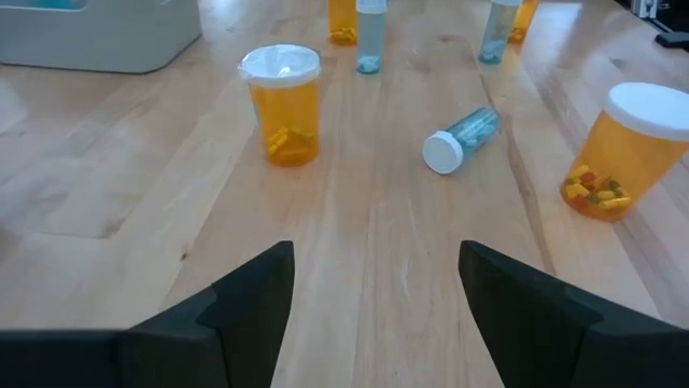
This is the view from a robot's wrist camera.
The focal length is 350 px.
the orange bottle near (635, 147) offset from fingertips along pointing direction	7.2 centimetres
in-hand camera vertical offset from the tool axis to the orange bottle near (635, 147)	up 2.1 centimetres
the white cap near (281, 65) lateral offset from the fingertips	left 4.8 centimetres
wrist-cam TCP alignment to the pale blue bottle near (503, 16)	right 13.3 centimetres, then up 10.4 centimetres
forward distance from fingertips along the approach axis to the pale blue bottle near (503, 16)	26.3 centimetres
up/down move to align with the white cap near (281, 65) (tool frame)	up 5.9 centimetres
